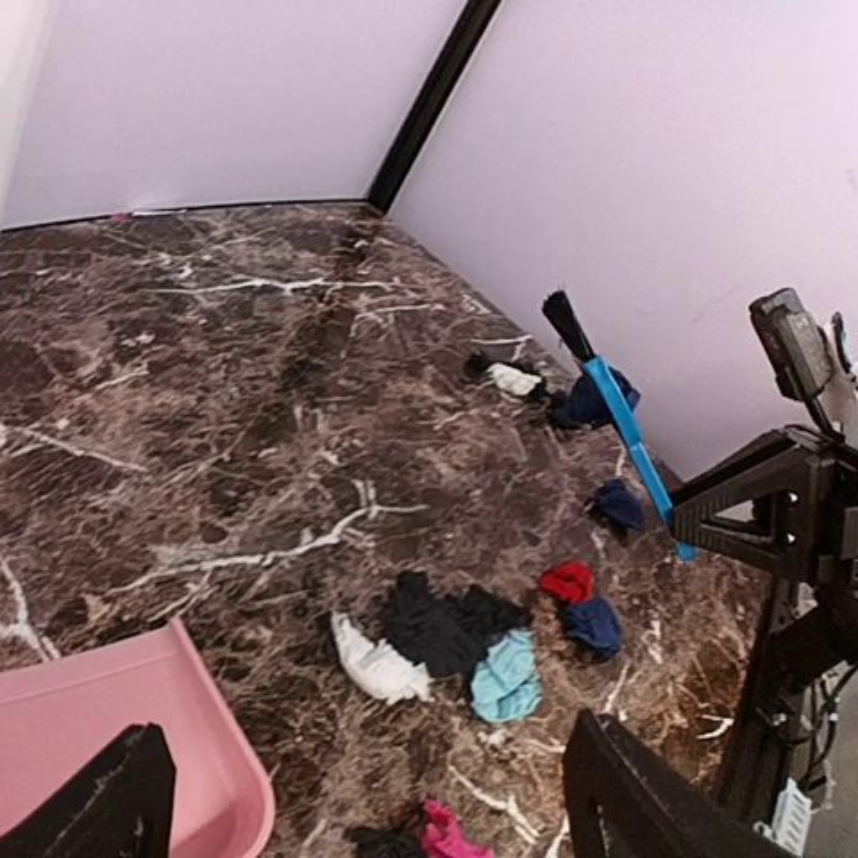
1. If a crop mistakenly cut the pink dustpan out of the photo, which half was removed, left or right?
Left.
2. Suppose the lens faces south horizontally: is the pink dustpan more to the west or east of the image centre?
East.
